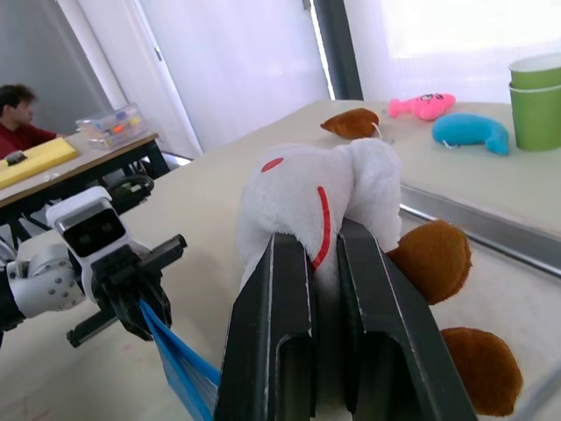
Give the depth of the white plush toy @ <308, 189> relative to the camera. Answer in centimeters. It's 8.9 cm away.
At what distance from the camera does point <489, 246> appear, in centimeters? About 31.9 cm.
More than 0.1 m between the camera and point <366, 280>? No
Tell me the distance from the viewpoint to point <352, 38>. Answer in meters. Its depth is about 1.001 m.
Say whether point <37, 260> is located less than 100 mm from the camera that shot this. No
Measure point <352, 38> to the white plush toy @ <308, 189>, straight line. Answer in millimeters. They're about 1055 mm apart.
